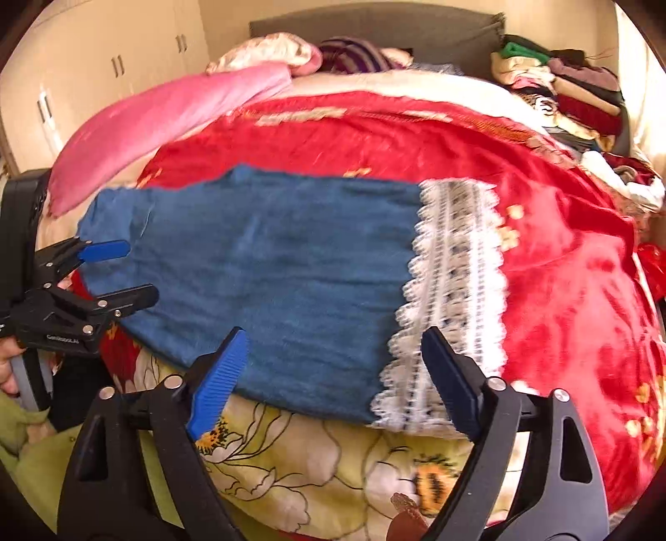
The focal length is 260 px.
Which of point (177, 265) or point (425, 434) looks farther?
point (177, 265)

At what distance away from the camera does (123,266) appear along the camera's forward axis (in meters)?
0.220

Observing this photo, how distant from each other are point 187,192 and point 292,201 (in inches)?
6.17

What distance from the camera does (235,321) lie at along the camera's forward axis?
0.163 meters

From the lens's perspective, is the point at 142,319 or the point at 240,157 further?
the point at 240,157

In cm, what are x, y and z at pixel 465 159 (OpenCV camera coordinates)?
(17.9, -14.3, 29.1)

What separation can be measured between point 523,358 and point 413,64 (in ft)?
6.462

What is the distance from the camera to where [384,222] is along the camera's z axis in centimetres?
19.9

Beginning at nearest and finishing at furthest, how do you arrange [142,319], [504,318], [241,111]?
[504,318], [142,319], [241,111]

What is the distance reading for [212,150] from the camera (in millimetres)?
390

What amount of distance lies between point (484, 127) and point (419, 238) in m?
0.393

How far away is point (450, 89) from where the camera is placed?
770 mm

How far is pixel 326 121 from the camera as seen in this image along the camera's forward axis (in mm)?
418

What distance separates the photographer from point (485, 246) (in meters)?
0.164

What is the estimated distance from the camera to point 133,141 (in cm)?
54.0

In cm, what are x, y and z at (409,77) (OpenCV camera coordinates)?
(38.3, -94.1, 98.9)

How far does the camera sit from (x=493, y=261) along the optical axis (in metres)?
0.158

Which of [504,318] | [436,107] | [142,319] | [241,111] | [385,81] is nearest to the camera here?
[504,318]

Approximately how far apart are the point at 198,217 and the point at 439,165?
0.291 meters

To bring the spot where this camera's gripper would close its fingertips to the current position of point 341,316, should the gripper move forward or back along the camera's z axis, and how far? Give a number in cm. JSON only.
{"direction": "forward", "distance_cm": 2.8}

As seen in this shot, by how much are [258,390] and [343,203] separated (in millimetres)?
163

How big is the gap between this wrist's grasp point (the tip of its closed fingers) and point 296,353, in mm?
32

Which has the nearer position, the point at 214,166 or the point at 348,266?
the point at 348,266

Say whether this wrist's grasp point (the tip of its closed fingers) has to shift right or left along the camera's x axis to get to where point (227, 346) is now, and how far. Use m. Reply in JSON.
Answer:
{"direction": "left", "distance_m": 0.041}

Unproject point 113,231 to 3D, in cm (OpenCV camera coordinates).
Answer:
(-28.8, -4.5, 24.4)

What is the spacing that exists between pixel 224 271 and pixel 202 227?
0.072 meters

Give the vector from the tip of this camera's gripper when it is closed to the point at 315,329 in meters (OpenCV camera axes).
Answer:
(-0.012, 0.003, 0.025)
